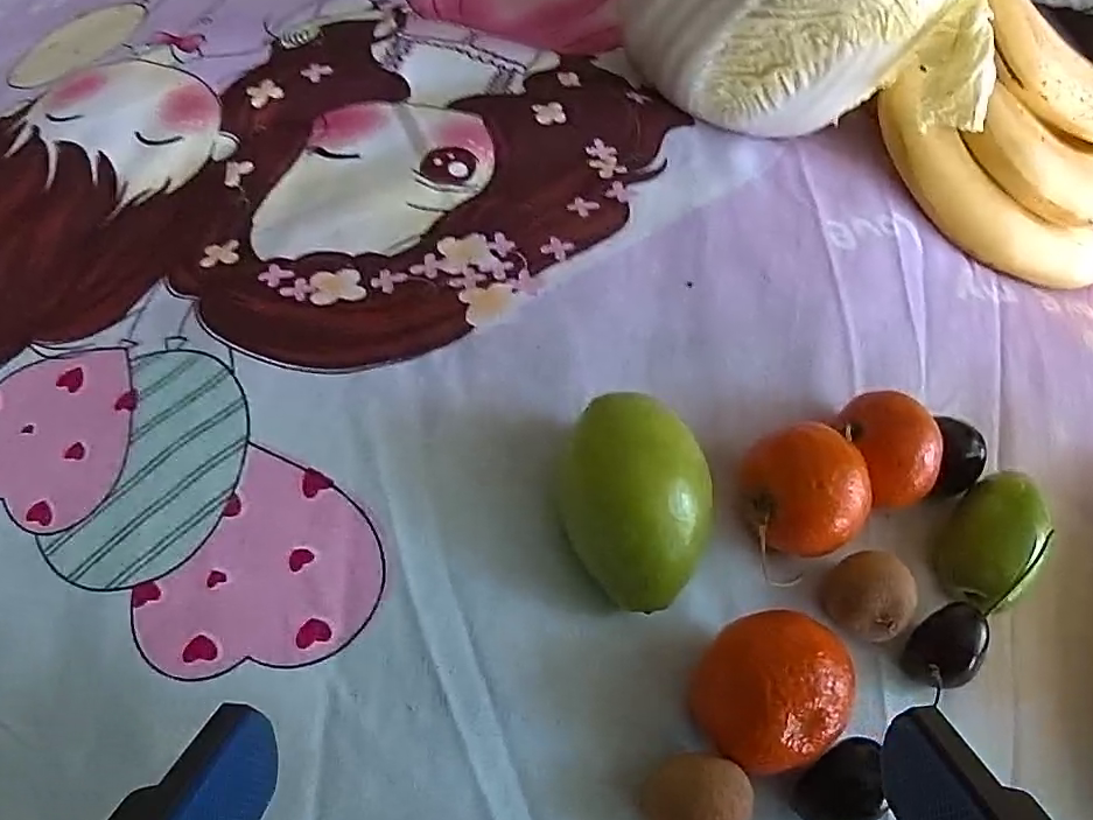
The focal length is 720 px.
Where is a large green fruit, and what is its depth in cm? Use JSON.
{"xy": [633, 470], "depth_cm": 16.6}
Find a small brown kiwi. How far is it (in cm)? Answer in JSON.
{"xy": [873, 597], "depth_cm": 18.2}
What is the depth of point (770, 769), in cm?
16.0
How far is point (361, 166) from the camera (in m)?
0.22
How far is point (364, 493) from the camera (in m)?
0.18
